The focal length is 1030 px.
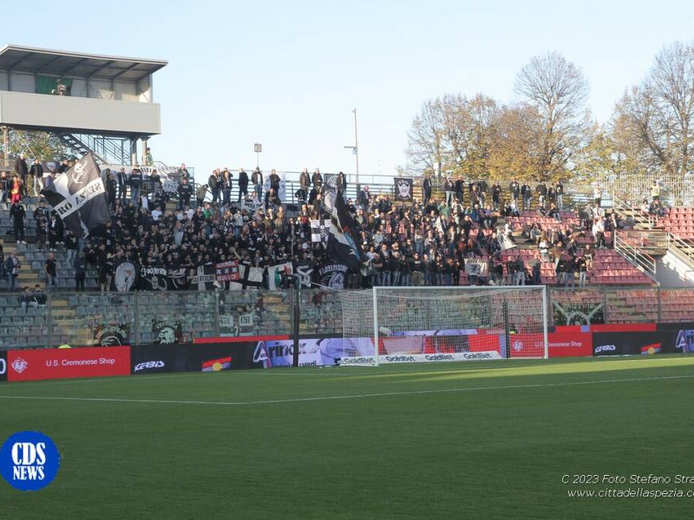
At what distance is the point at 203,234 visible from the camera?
1468 inches

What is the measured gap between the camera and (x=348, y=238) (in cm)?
3678

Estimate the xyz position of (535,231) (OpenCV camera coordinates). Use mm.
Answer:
(9075, -1390, 49472)

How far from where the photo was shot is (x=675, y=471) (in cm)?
849

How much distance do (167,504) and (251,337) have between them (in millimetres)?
26328

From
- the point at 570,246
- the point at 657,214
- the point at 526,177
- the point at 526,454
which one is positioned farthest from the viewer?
the point at 526,177

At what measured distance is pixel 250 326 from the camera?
33874mm

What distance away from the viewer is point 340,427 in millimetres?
12578

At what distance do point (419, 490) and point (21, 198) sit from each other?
3247 centimetres

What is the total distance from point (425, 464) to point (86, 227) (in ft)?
89.4

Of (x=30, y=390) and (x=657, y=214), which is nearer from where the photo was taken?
(x=30, y=390)

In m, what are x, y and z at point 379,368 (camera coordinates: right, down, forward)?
(0.95, 3.17, 29.92)

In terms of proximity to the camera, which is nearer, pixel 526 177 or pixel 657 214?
pixel 657 214

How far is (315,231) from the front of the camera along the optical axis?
1574 inches

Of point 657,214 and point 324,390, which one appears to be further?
point 657,214

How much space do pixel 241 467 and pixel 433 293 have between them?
27747 millimetres

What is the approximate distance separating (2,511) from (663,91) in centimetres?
7384

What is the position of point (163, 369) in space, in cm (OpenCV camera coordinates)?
(-551, 329, 3092)

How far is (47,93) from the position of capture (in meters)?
52.0

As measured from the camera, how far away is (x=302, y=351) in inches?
1339

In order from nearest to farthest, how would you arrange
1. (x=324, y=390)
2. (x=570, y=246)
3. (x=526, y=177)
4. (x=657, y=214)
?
(x=324, y=390), (x=570, y=246), (x=657, y=214), (x=526, y=177)

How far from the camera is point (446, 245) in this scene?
144 feet

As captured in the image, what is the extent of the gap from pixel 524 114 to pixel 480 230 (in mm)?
35378
